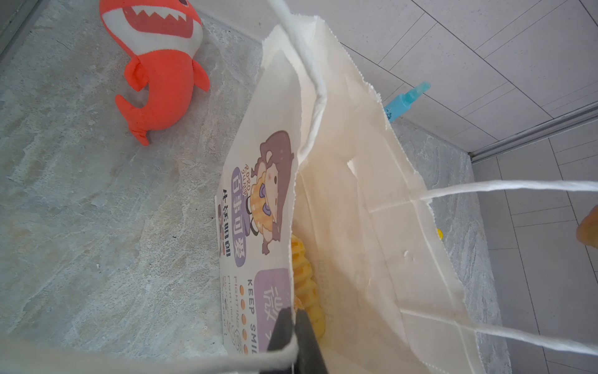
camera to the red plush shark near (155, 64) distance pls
Maybe 28.7 centimetres.
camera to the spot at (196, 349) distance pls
Maybe 28.1 centimetres.
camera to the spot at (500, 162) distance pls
Maybe 75.1 centimetres.
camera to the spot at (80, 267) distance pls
Maybe 25.3 centimetres.
